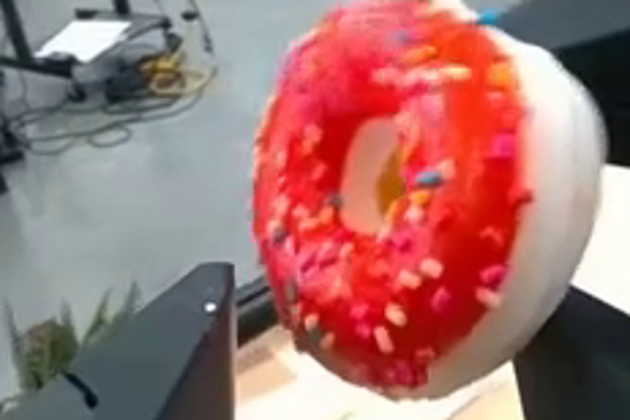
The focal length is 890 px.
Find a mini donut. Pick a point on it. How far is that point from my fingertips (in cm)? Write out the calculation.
Where the fingertips would meet: at (387, 308), depth ≈ 11.0 cm
Mini donut: at (435, 135), depth ≈ 8.7 cm
Ahead = object depth − fingertip depth = 8.7 − 11.0 = -2.3 cm
Right of the fingertips ≈ 0.3 cm
Down from the fingertips ≈ -2.1 cm
Total distance = √(ahead² + right² + down²) = √((-2.3)² + 0.3² + (-2.1)²) = 3.1 cm
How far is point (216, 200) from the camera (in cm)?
247.8
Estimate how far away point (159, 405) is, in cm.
6.9
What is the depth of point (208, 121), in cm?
297.1
